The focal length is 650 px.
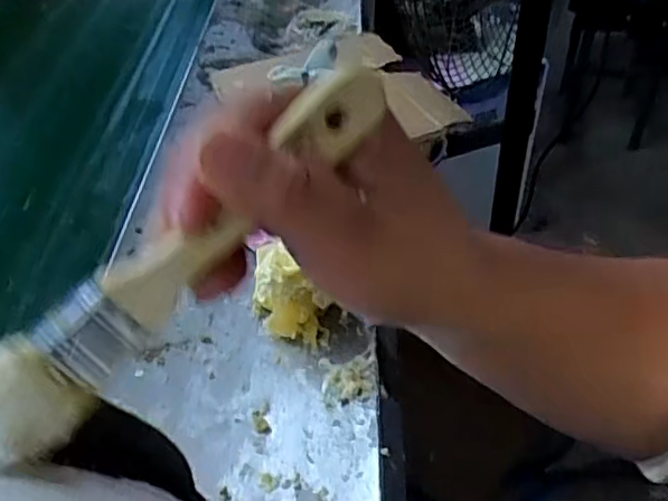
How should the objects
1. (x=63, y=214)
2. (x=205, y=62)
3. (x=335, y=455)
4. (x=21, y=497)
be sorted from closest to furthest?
(x=21, y=497), (x=335, y=455), (x=63, y=214), (x=205, y=62)

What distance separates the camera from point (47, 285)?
2.069 ft

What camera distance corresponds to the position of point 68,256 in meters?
0.638

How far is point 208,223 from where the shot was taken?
192mm

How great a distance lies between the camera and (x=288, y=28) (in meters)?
1.007

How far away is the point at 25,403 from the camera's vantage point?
19.1 centimetres

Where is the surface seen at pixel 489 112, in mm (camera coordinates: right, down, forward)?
(302, -268, 1268)

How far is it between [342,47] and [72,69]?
46.9 cm

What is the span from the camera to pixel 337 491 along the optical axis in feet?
1.345

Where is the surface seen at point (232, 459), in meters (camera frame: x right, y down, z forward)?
(-0.069, 0.141, 0.438)

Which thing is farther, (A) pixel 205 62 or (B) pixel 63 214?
(A) pixel 205 62

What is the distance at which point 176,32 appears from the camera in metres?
1.084

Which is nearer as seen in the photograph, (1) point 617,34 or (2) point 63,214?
(2) point 63,214

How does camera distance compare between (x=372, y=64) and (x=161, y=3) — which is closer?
(x=372, y=64)

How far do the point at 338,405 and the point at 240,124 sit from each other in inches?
12.37

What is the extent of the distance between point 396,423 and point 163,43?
0.823 metres

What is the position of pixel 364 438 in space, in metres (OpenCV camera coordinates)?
(0.020, 0.126, 0.435)

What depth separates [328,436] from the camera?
442 millimetres

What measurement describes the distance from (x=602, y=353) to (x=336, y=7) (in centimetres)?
91.9

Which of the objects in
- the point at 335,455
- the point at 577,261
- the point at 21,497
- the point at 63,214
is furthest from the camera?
the point at 63,214

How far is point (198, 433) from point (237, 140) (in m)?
0.328

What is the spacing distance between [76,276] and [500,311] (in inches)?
19.98

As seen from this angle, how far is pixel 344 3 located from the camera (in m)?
1.093
